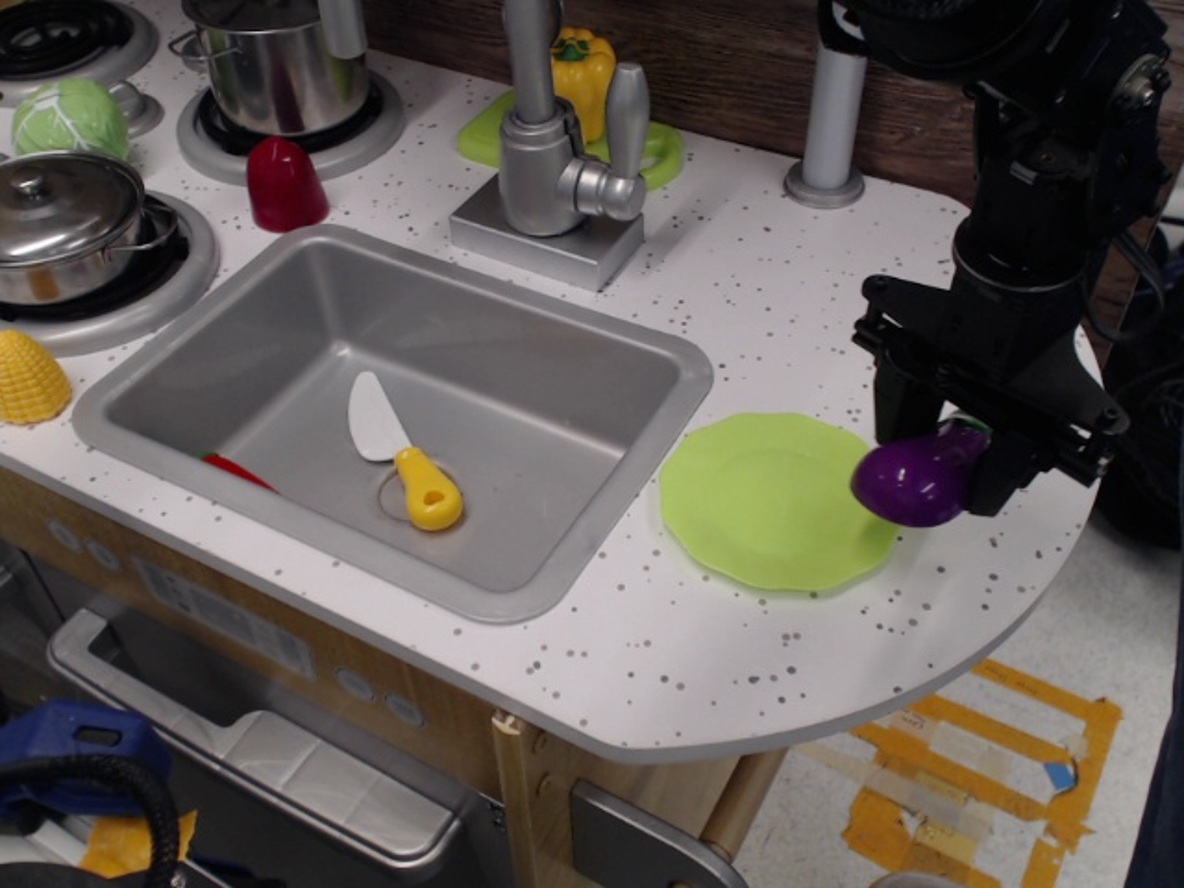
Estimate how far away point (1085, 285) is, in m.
0.38
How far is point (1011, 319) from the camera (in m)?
0.36
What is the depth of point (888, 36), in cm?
25.8
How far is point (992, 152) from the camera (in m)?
0.33
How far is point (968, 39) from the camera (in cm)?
24.4
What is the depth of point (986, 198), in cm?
34.4
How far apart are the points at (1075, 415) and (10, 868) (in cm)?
33.2
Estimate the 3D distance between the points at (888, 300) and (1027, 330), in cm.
5.9
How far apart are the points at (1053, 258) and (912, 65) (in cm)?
11.1
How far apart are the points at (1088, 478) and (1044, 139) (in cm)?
11.6
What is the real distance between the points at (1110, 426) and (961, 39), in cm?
17.0
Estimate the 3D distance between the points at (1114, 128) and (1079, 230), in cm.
4.4
